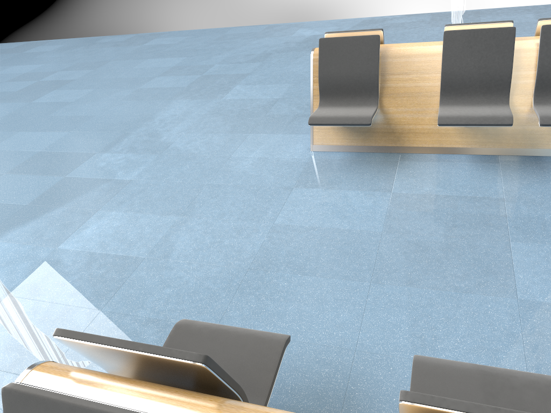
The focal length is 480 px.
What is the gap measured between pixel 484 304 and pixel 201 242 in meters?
1.77

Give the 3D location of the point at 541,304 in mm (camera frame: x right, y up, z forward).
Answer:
(1323, -486, 2373)

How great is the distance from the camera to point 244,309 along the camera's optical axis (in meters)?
2.62

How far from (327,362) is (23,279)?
2.10 metres

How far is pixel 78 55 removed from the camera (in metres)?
9.03

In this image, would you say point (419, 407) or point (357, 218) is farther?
point (357, 218)

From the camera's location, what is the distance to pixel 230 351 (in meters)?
1.85

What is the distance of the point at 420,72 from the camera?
148 inches

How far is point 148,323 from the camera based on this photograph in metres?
2.62

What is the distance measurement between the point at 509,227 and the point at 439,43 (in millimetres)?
1600

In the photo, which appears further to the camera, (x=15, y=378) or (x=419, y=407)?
(x=15, y=378)

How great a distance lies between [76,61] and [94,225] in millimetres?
6150

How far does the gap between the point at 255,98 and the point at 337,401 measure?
4.14 meters

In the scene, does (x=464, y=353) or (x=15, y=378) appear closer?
(x=464, y=353)

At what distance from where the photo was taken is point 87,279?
303 centimetres

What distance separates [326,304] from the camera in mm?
2569

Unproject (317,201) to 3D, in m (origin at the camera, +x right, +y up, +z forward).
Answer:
(0.30, 0.03, 3.46)

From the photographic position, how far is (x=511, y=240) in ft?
9.24

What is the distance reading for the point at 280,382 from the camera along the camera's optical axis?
2180mm

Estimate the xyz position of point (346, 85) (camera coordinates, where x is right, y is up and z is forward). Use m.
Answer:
(0.58, 0.99, 3.91)

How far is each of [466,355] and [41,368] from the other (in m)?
1.75

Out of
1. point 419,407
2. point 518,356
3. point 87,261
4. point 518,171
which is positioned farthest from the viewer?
point 518,171

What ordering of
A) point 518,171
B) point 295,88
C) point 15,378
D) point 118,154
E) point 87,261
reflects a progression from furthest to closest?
1. point 295,88
2. point 118,154
3. point 518,171
4. point 87,261
5. point 15,378
